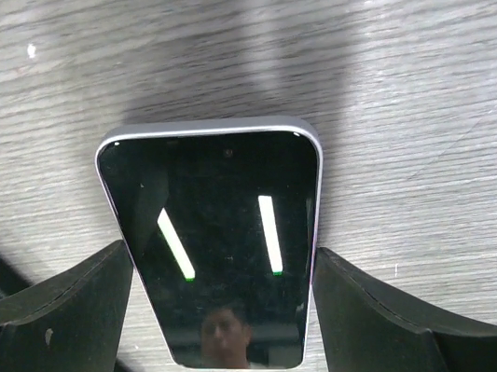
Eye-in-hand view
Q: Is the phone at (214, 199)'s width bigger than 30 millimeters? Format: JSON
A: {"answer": true}
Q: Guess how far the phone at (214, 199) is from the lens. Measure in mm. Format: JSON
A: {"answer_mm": 121}
